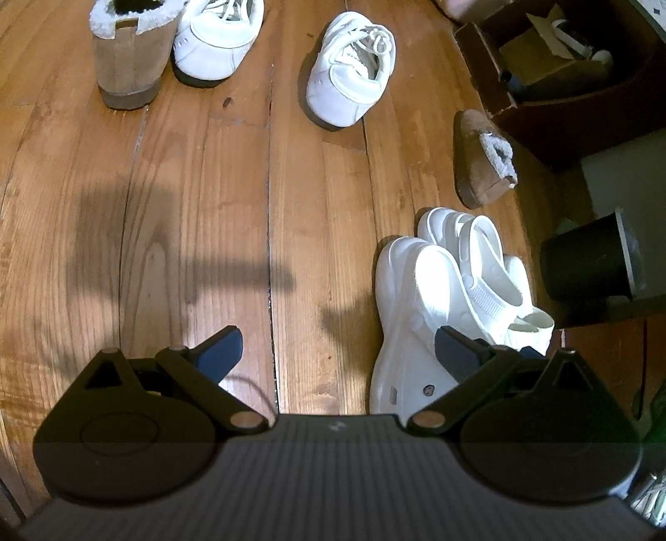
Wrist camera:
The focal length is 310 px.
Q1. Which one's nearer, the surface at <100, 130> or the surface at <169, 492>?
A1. the surface at <169, 492>

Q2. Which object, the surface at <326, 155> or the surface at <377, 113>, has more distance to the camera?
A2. the surface at <377, 113>

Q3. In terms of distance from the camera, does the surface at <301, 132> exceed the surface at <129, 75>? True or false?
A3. true

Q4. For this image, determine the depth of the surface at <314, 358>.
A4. approximately 295 millimetres

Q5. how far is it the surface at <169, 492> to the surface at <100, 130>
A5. approximately 300 millimetres

